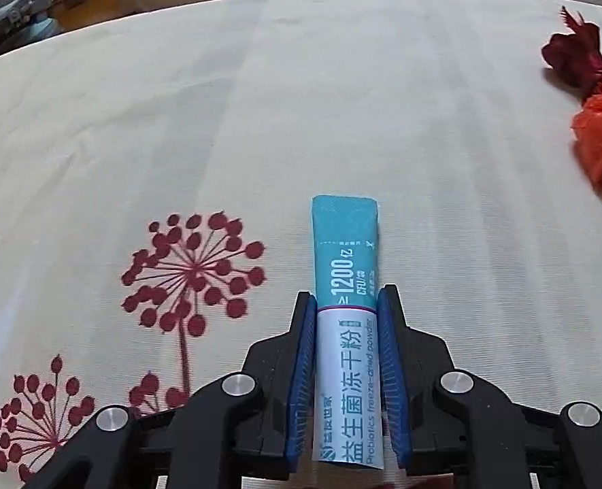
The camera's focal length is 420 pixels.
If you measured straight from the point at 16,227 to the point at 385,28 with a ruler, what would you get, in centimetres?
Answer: Best guess: 24.7 centimetres.
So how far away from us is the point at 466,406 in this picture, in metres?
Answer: 0.069 metres or so.
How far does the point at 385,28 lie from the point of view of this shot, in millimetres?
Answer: The camera is 240 millimetres from the point at 385,28.
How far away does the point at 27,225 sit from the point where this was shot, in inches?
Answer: That's 6.9 inches.
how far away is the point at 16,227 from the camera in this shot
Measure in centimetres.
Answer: Roughly 17.6 centimetres.
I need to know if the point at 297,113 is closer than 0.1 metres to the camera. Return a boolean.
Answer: false
